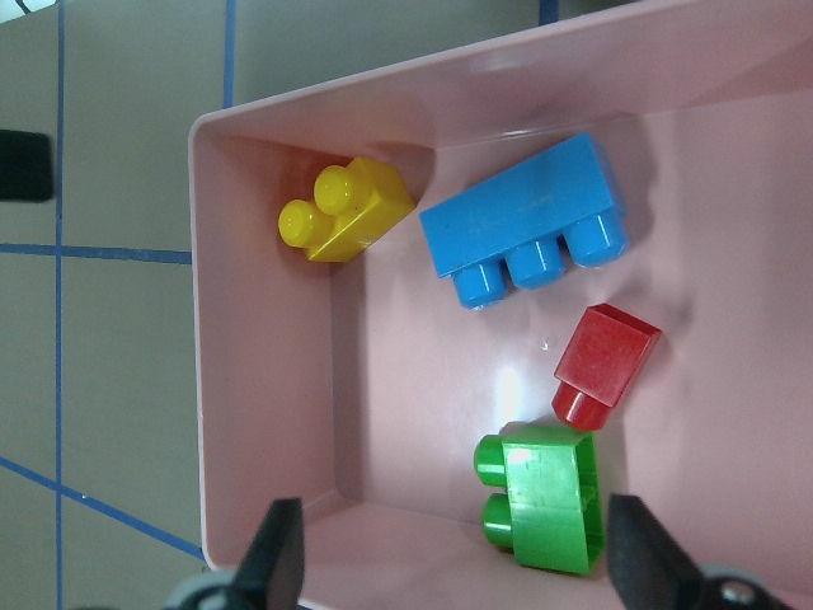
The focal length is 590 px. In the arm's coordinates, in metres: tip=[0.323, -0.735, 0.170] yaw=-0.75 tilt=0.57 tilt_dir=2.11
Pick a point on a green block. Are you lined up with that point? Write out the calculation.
Green block: at (546, 517)
Where the gripper would land: (595, 431)
Offset right in the picture ≈ -0.023 m
Offset up in the picture ≈ -0.042 m
Picture right, in the arm's axes = (cos(yaw), sin(yaw)) = (cos(-0.75), sin(-0.75)) = (0.732, -0.682)
Picture up, in the arm's axes = (-sin(yaw), cos(yaw)) = (0.682, 0.732)
Move = offset right · picture right + offset up · picture up = -0.023 · (0.732, -0.682) + (-0.042) · (0.682, 0.732) = (-0.045, -0.015) m
New position = tip + move = (0.323, -0.735) + (-0.045, -0.015) = (0.278, -0.750) m
Length of the move = √((-0.045)² + (-0.015)²) = 0.047 m
Lined up (within 0.02 m)? 0.047 ≥ 0.02, so no
